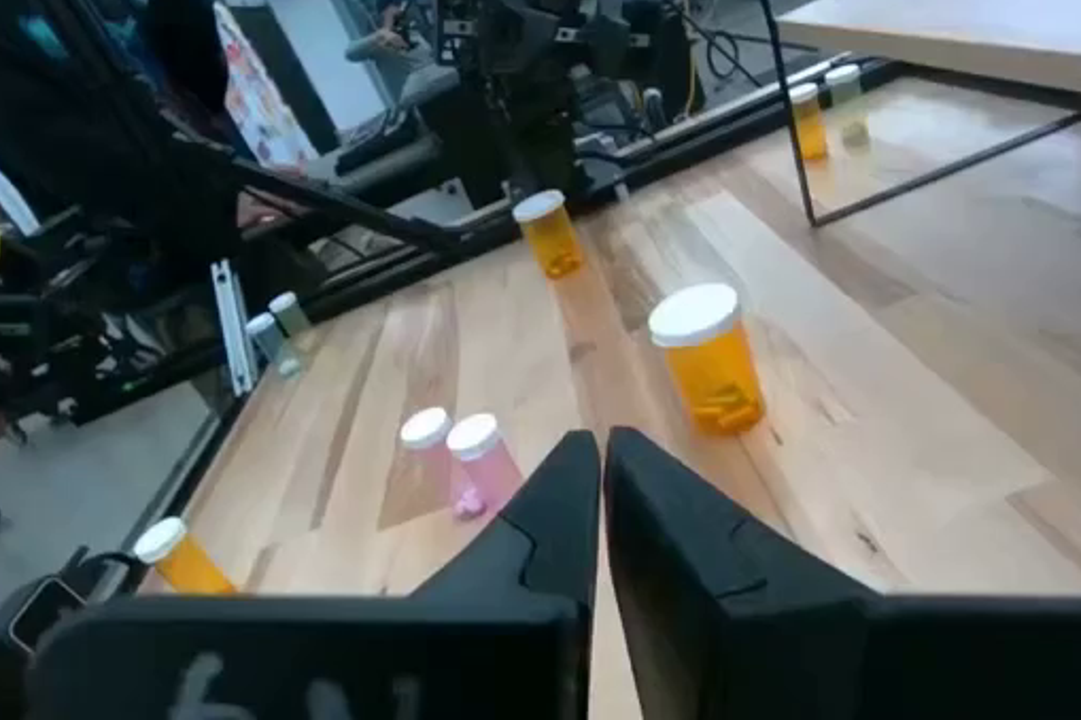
> The small bottle @ [810, 126] would vanish from the frame earliest under a pan in which direction, left or right? Format: JSON
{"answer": "left"}
> Treating the image as a 2D array with row 0 at the bottom, is the white cap @ [695, 315] in a lower-numbered row than the small bottle @ [810, 126]? Format: JSON
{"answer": "yes"}
> Which would a lidar pulse from the camera bounce back from sooner: the small bottle @ [810, 126] or the white cap @ [695, 315]? Format: JSON
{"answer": "the white cap"}
> Tearing strips off a print of this image starting at its bottom, which of the white cap @ [695, 315] or the small bottle @ [810, 126] is torn away first? Format: JSON
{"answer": "the white cap"}
